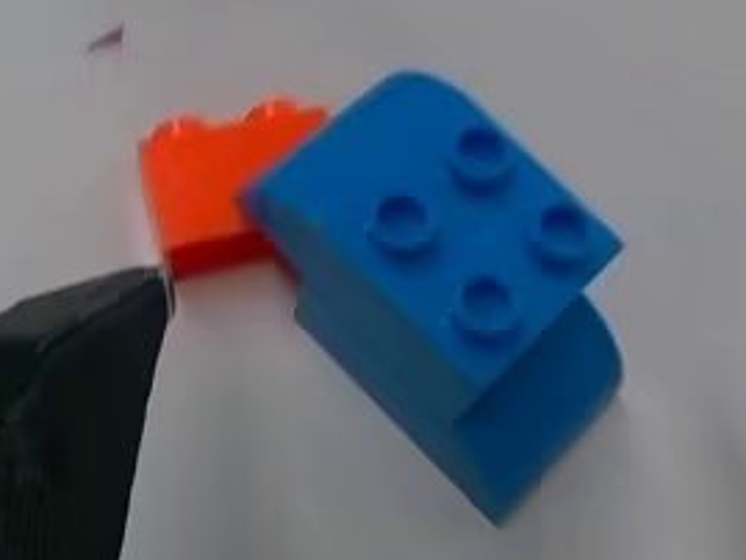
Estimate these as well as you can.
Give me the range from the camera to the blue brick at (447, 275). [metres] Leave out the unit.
0.151
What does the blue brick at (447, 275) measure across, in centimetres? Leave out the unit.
6.4
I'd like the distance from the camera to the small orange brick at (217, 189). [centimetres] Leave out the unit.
17.8
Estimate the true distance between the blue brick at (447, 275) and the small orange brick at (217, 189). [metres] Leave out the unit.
0.047
